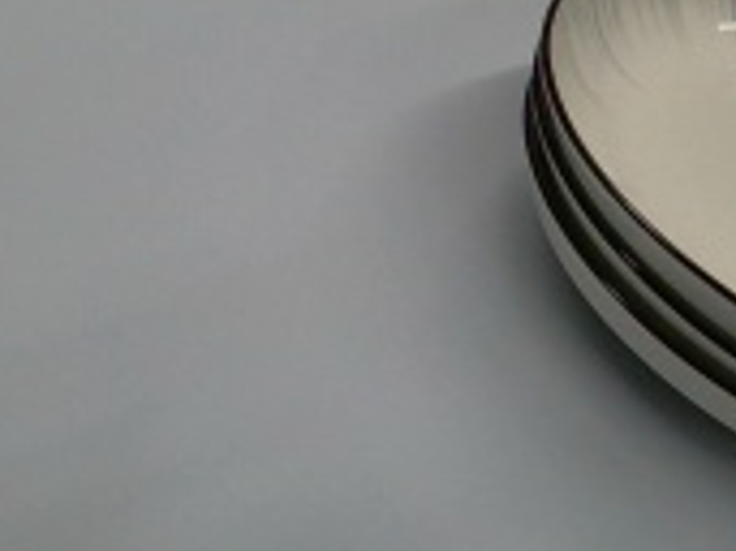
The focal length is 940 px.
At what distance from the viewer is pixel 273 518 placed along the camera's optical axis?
0.588 ft

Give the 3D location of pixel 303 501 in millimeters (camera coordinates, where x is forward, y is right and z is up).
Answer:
(183, -13, -44)

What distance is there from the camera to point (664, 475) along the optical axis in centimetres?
20.6

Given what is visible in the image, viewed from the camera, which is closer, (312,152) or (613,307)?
(613,307)

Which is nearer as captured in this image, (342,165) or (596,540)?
(596,540)

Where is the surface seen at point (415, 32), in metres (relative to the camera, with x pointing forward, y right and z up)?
(0.309, 0.015, 0.080)

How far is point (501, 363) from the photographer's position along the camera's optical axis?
0.716ft

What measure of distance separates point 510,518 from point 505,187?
0.336ft

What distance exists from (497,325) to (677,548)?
0.061 m

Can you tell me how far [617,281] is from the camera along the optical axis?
0.193 m

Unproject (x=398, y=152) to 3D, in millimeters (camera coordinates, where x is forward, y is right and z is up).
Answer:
(263, 8, 35)

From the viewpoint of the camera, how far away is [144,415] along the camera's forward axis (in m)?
0.188

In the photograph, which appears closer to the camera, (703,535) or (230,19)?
(703,535)

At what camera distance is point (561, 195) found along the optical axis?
205mm

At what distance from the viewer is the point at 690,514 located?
200mm

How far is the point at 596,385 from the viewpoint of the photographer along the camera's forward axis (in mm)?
219

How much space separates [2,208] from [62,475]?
76mm

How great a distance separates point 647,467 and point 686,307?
4.1 cm

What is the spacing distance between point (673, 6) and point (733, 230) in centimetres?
7.2

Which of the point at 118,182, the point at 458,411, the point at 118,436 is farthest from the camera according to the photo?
the point at 118,182

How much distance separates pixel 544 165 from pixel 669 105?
83 millimetres

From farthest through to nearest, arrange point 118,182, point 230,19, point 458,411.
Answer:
point 230,19, point 118,182, point 458,411

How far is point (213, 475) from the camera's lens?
0.600 ft
